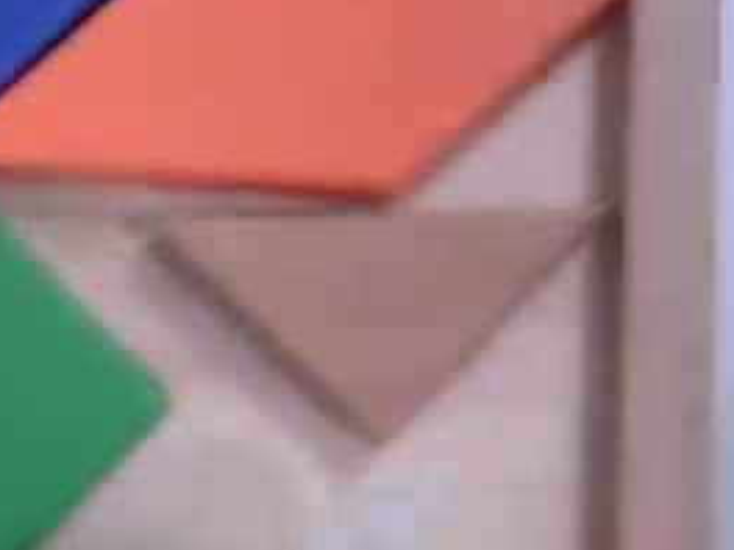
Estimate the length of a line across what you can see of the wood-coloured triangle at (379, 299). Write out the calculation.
Physical size ≈ 2.5 cm
Endpoints: (377, 215), (383, 437)
Size in the image = √((383 − 377)² + (437 − 215)²) = 222 px
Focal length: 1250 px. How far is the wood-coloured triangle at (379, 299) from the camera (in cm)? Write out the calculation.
Distance = focal length × physical size ÷ size in the image = 1250 × 2.5 ÷ 222 = 14.1 cm
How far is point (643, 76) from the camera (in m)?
0.139
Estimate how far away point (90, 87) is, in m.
0.134
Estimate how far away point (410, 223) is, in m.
0.138
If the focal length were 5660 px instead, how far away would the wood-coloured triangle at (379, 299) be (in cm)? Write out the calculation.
Distance = focal length × physical size ÷ size in the image = 5660 × 2.5 ÷ 222 = 63.7 cm
